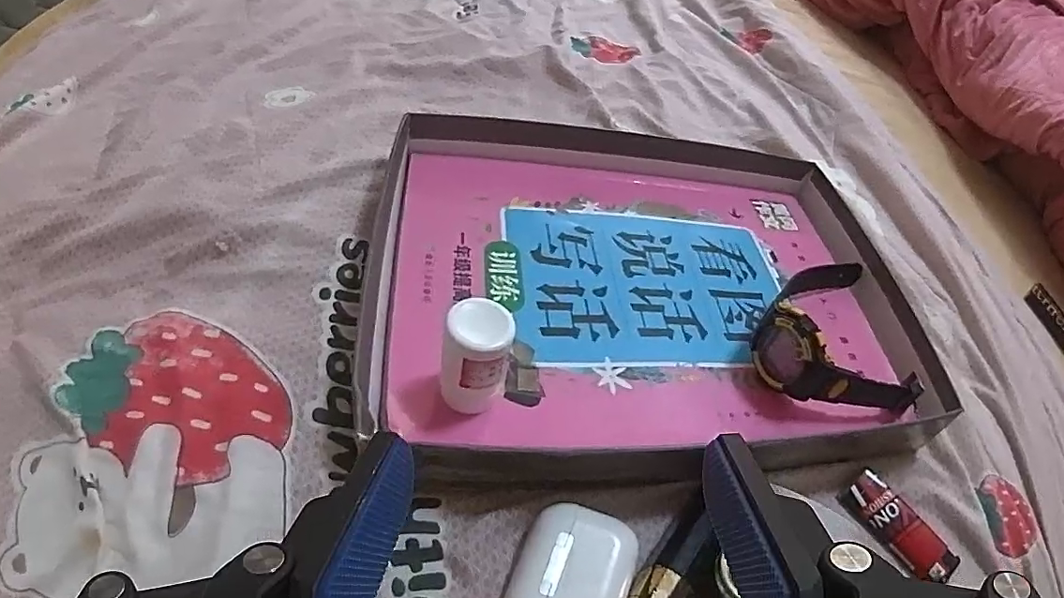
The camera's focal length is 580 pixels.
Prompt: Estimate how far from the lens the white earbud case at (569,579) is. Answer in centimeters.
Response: 20

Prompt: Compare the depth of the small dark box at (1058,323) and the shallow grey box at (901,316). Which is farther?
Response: small dark box

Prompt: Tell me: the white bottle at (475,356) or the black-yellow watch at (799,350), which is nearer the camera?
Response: white bottle

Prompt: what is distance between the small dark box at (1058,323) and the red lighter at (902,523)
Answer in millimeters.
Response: 374

